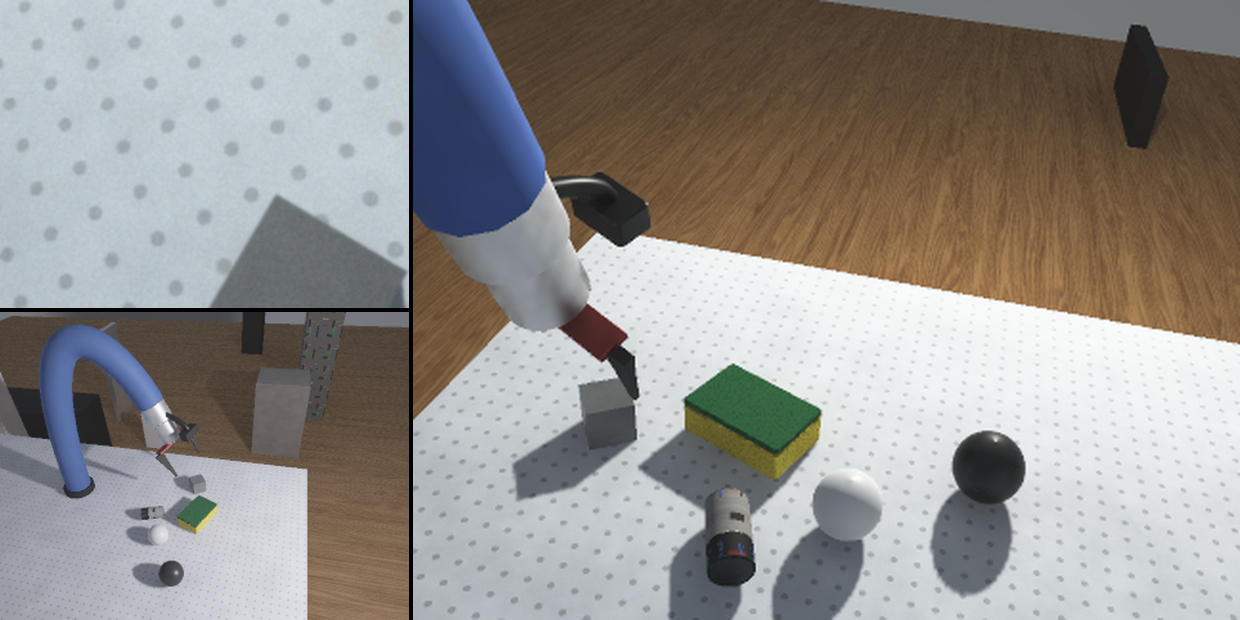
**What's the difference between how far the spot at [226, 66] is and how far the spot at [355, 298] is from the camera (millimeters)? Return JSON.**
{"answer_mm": 62}

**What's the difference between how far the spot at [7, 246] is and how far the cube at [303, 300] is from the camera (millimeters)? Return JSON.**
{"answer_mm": 67}

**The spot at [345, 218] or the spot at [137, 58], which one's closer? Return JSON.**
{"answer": "spot at [345, 218]"}

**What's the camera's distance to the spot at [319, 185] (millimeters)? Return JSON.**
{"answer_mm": 199}

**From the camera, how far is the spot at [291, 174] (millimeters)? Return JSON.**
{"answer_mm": 202}

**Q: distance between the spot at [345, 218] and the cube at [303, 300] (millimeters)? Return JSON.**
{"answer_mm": 46}

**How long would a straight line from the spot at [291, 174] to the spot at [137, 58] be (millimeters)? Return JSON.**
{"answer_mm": 70}

